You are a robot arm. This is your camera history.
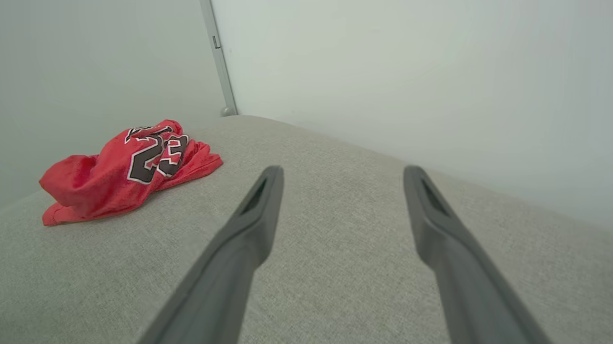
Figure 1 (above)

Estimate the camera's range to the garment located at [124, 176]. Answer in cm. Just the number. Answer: 38
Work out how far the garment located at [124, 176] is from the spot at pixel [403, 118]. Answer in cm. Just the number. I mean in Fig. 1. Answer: 48
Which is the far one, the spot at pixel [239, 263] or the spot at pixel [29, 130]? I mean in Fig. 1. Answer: spot at pixel [29, 130]
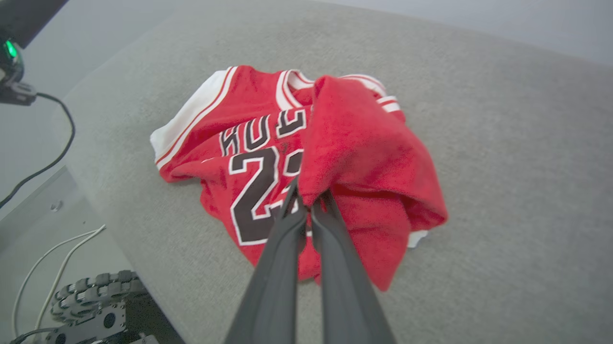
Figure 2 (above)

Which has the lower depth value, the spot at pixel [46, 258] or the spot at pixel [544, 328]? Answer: spot at pixel [544, 328]
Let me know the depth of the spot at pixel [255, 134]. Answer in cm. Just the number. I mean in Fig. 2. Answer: 21
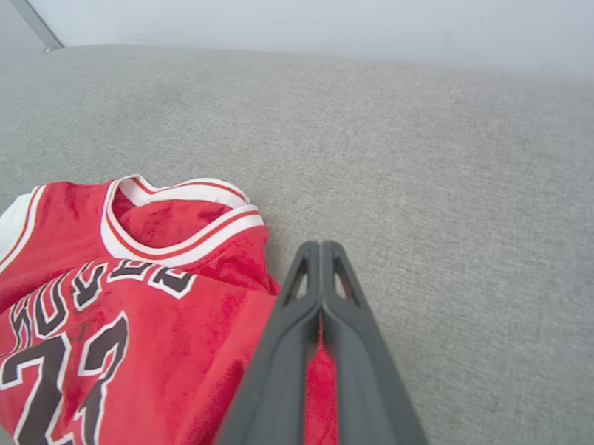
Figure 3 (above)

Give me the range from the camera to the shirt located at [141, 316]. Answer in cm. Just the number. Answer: 17
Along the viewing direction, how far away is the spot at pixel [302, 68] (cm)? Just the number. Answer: 39
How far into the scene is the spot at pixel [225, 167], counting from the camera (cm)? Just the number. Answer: 30
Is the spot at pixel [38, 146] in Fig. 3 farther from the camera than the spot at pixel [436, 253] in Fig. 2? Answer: yes
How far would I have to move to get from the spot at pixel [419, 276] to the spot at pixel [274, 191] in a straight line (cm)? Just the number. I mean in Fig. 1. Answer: 22
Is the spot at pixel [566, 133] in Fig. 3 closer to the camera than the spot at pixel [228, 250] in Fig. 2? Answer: no
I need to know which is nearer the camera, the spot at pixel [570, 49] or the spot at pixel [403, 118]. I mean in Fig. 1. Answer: spot at pixel [570, 49]
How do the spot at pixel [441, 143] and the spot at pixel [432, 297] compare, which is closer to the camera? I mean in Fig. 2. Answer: spot at pixel [432, 297]
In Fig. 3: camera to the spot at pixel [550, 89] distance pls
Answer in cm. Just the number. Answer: 29
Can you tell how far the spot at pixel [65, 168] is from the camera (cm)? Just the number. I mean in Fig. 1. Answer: 36
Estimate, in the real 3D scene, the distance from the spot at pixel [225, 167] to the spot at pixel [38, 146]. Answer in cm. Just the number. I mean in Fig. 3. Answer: 24
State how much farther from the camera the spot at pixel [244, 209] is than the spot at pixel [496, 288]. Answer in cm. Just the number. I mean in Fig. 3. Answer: 3
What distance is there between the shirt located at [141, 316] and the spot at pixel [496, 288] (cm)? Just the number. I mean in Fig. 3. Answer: 19
